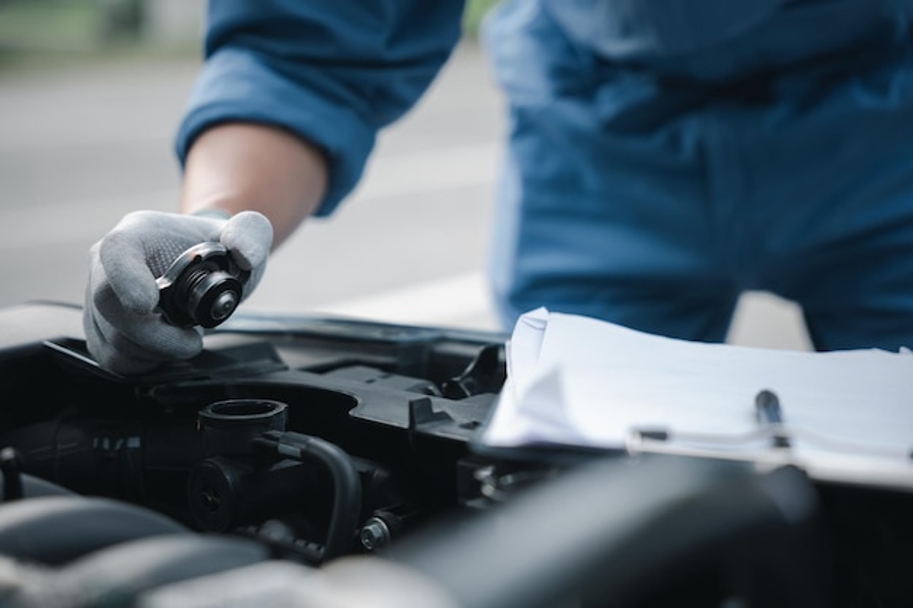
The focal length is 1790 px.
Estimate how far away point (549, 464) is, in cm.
80.6
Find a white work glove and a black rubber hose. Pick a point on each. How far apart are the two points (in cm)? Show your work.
White work glove: pixel (137, 287), depth ≈ 99.9 cm
Black rubber hose: pixel (339, 484), depth ≈ 86.3 cm
Difference across the image ≈ 15.4 cm
Depth difference = 99.9 - 86.3 = 13.6 cm
Straight-line distance = sqrt(difference across the image^2 + depth difference^2) = sqrt(15.4^2 + 13.6^2) = 20.5 cm
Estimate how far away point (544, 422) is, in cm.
81.3
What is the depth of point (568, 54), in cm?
149.7
